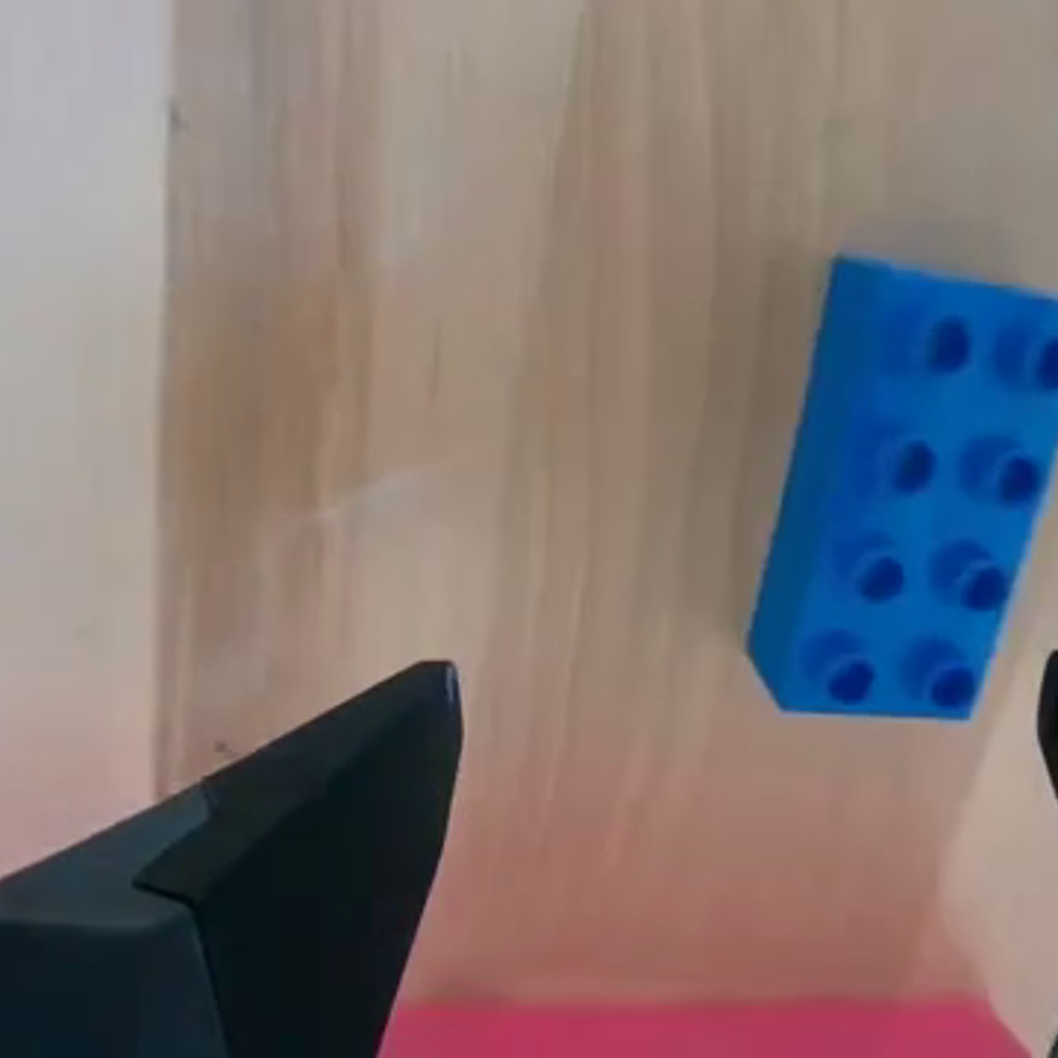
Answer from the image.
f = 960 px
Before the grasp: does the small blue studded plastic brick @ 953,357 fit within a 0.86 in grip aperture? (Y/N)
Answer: N
